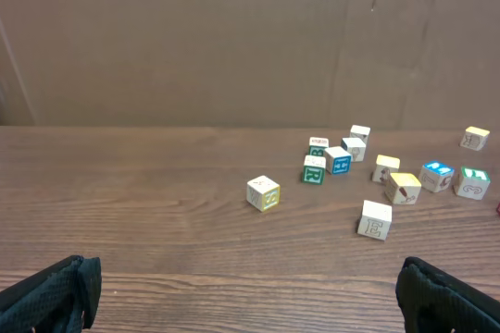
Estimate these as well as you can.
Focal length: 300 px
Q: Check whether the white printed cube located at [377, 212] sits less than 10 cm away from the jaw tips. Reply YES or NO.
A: NO.
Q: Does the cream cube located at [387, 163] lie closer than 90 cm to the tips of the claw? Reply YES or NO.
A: YES.
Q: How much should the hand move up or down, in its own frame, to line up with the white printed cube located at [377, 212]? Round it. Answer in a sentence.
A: The up/down offset of the white printed cube located at [377, 212] from the tool axis, in the gripper's frame, is 12 cm down.
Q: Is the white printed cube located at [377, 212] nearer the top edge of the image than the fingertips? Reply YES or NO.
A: YES.
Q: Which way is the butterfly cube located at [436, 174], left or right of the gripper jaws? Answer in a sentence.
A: Aligning the TCP with the butterfly cube located at [436, 174] requires a shift to the right.
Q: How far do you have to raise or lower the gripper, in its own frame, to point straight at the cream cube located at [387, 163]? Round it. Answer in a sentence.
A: The up/down move of the end effector in its own frame that lines it up with the cream cube located at [387, 163] is 11 cm down.
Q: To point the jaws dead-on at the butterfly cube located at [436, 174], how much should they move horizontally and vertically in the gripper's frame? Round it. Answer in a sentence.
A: The alignment correction needed for the butterfly cube located at [436, 174] in the gripper's own frame is 27 cm right and 12 cm down.
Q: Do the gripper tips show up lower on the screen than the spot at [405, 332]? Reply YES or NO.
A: NO.
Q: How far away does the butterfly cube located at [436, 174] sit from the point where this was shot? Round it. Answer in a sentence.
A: Relative to the camera, the butterfly cube located at [436, 174] sits at a depth of 41 cm.
